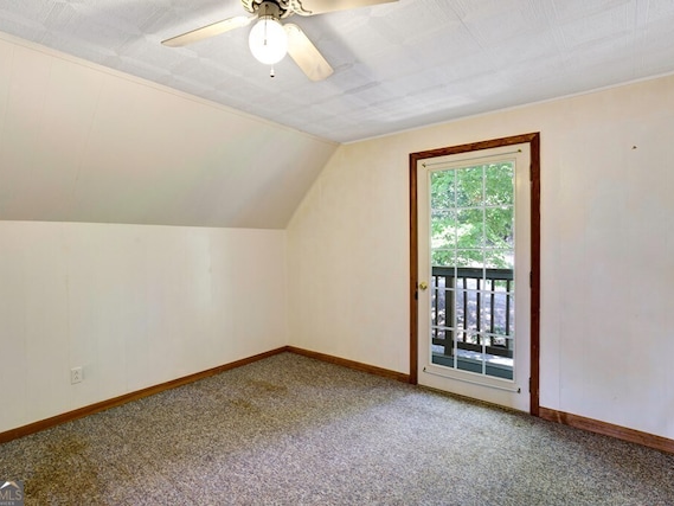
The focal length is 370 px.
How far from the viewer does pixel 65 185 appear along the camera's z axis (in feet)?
8.11

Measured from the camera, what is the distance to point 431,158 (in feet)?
10.8

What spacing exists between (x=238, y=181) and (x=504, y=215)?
2.33 metres

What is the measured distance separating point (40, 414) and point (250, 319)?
1.94 metres

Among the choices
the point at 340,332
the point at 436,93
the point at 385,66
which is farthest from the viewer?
the point at 340,332

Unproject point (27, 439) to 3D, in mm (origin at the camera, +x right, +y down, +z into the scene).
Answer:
(-2092, 1258, 2428)

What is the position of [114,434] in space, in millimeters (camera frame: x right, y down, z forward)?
(-1544, 1255, 2504)

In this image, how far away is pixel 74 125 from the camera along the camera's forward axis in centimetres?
221

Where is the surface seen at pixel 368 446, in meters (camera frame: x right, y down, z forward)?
(0.21, 1.26, 2.42)

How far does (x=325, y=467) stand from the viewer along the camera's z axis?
2184 mm

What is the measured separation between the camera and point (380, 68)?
2.20m

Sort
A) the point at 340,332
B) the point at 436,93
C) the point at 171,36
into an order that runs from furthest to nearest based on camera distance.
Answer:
the point at 340,332 > the point at 436,93 > the point at 171,36

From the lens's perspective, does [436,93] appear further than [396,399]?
No

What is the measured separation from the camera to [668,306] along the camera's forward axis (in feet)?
7.77

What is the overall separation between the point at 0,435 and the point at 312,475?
2.10 meters

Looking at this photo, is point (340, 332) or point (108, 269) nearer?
point (108, 269)

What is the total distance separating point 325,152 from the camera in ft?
12.7

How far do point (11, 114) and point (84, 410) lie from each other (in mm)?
2129

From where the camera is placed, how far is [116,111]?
2.30 metres

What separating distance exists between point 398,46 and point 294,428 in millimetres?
2532

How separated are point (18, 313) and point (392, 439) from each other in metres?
2.70

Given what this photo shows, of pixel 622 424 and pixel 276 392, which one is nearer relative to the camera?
pixel 622 424

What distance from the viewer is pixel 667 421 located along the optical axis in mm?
2374
